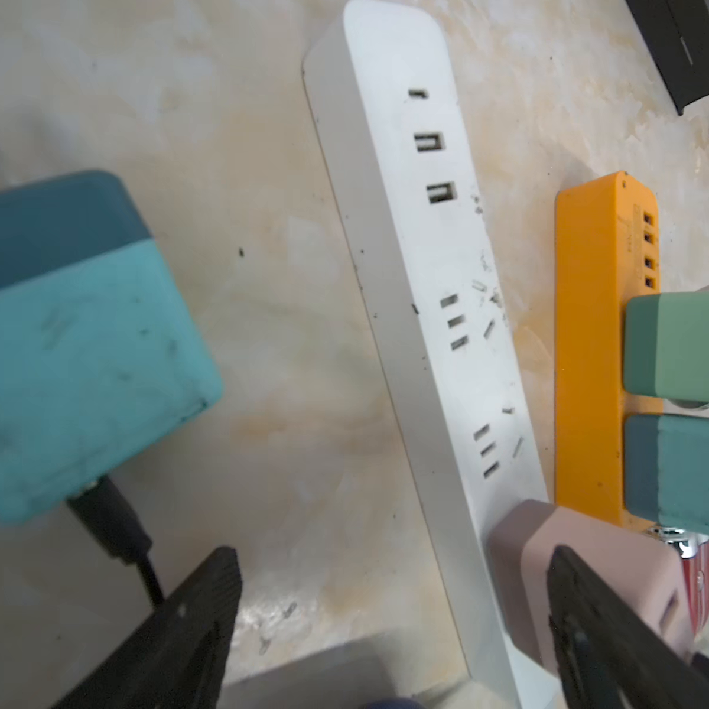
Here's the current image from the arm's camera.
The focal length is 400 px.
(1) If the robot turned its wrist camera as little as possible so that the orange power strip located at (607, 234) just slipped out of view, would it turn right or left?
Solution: left
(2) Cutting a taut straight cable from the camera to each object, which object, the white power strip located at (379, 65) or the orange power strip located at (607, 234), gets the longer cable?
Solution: the orange power strip
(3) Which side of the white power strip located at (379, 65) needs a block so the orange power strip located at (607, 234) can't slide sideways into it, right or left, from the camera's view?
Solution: right
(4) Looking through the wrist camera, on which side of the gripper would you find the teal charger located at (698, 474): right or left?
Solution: right
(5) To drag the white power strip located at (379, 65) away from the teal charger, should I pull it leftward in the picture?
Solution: yes
